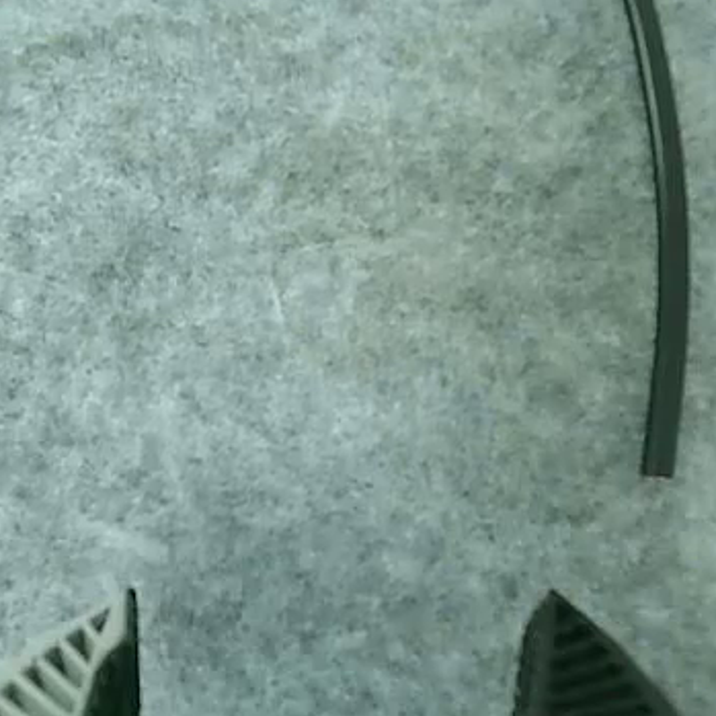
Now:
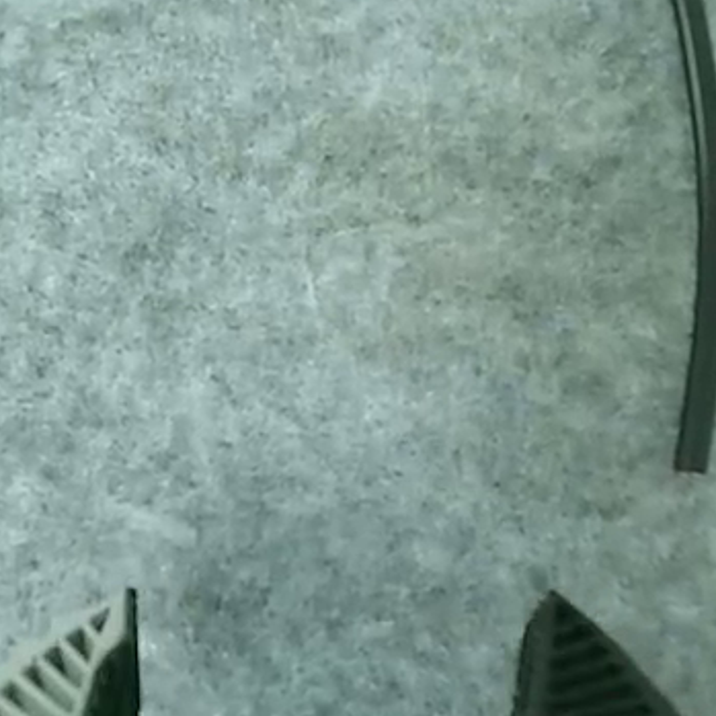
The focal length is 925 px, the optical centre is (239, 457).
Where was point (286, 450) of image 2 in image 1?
[256, 464]
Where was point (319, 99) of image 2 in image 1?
[281, 117]
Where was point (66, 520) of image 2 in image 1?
[39, 539]
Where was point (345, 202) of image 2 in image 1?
[310, 218]
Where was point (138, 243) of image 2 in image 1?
[105, 263]
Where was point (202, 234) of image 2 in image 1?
[168, 253]
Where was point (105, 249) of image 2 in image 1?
[73, 270]
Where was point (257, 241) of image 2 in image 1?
[223, 258]
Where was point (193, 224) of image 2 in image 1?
[160, 243]
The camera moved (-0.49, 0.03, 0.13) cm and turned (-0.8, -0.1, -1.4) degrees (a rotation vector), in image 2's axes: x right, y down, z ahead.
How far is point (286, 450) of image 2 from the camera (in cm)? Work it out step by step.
Same point in image 1: (256, 464)
Lens distortion: small
Corrected for the turn = (256, 464) rotated by (0.8, 0.1, 1.4) degrees = (258, 452)
Shift in x = 258 - 286 = -28 px
Pixels from centre = 258 - 239 = 19 px
Depth = (focal length · move right - pixels from centre · move ahead) / shift = (925 · (-0.49) - 19 · 0.13) / (-28) = (-453.25 - 2.47) / (-28) = -455.72 / (-28) = 16.3 cm
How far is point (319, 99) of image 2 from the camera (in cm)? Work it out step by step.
Same point in image 1: (281, 117)
Lens distortion: small
Corrected for the turn = (281, 117) rotated by (0.8, 0.1, 1.4) degrees = (291, 103)
Shift in x = 291 - 319 = -28 px
Pixels from centre = 291 - 239 = 52 px
Depth = (focal length · move right - pixels from centre · move ahead) / shift = (925 · (-0.49) - 52 · 0.13) / (-28) = (-453.25 - 6.76) / (-28) = -460.01 / (-28) = 16.4 cm
